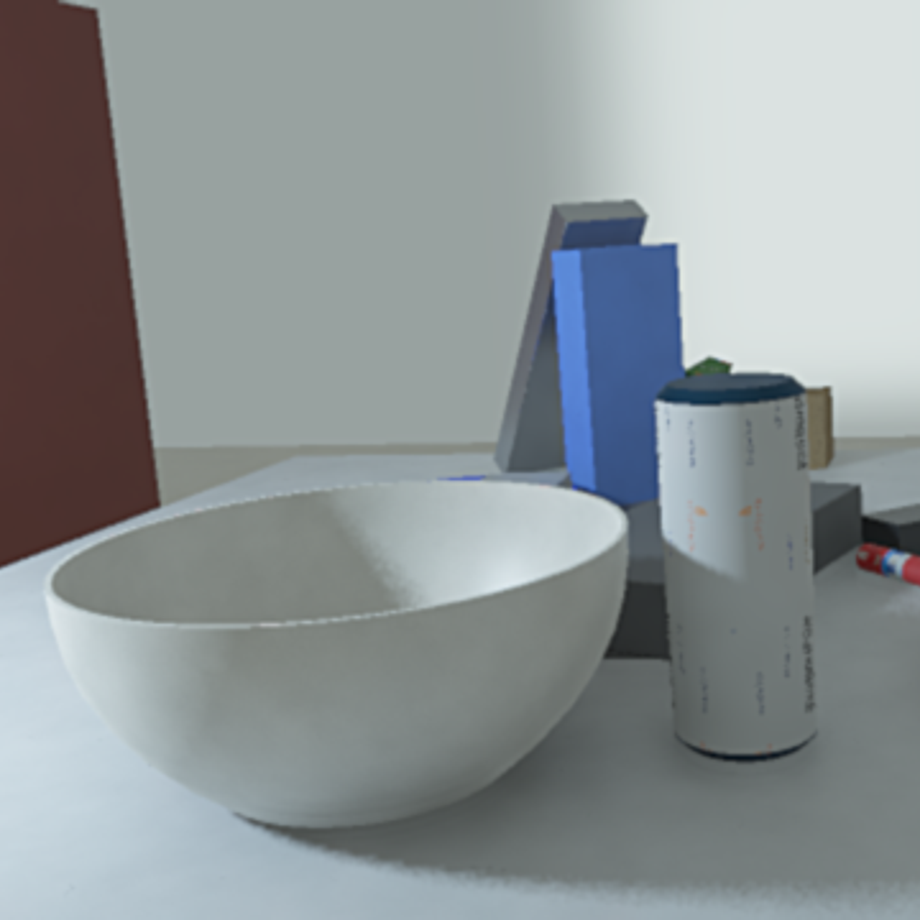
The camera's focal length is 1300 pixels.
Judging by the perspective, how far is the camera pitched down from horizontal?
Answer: 10°
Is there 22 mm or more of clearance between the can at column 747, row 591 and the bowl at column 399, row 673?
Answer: no
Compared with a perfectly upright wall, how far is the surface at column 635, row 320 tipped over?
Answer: 0°
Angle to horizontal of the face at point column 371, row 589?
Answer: 62°
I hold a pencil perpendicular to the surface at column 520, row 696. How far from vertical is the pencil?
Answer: 66°
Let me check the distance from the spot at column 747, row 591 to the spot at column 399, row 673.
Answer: 130 mm
